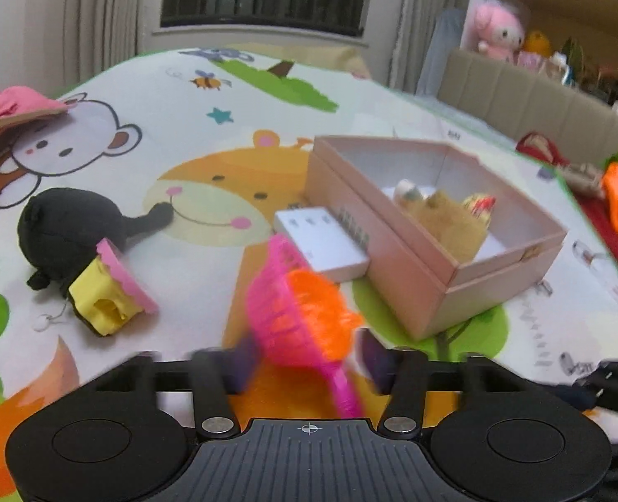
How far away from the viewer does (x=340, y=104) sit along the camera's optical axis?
24.30 inches

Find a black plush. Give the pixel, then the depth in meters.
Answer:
[68,231], 0.150 meters

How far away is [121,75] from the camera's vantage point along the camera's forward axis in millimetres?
417

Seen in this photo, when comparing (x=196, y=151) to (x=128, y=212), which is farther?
(x=196, y=151)

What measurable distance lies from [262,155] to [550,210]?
0.499 m

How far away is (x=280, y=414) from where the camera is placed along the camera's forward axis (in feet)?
0.461

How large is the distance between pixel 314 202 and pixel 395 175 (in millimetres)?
118

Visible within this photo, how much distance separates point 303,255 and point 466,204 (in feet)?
0.614

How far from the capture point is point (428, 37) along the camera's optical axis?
1744 millimetres

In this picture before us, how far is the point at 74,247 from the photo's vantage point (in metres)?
0.151

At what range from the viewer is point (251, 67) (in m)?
0.584

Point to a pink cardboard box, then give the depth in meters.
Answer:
(415, 256), 0.181 meters

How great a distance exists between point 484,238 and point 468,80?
4.538ft

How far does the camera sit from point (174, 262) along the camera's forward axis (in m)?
0.215

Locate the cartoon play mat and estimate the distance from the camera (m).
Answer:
(208, 123), 0.415 m

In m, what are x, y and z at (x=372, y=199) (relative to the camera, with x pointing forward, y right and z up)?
(0.215, 0.045, 0.037)

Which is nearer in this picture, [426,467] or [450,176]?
[426,467]

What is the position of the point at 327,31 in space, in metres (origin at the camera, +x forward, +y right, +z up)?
(1.771, 0.130, 1.543)

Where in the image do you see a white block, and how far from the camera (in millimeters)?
(324, 243), 231 millimeters

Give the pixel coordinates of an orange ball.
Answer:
(304,314)

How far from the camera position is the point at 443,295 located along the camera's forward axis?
0.162 meters

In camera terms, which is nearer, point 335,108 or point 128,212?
point 128,212
